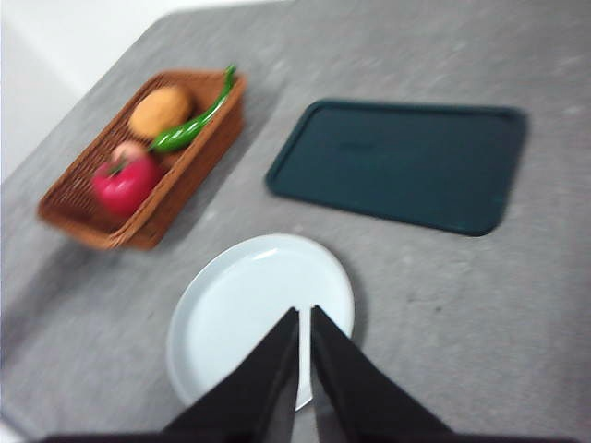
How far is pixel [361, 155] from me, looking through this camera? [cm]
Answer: Depth: 48.2cm.
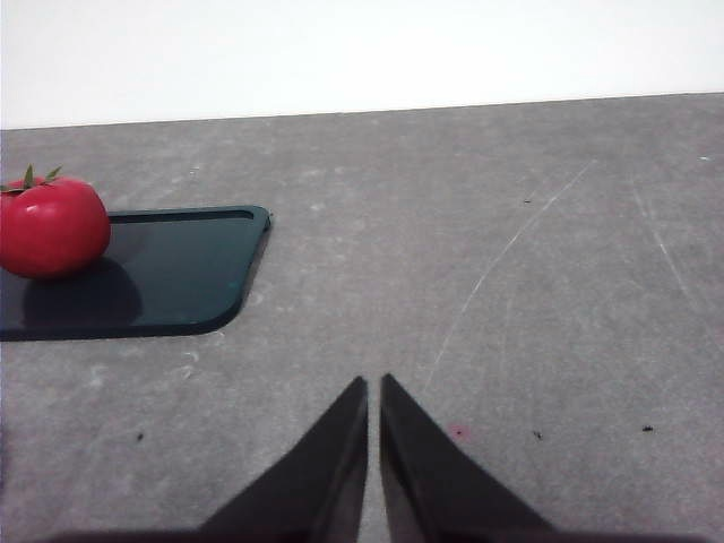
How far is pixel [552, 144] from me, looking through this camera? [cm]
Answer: Depth: 55.3cm.
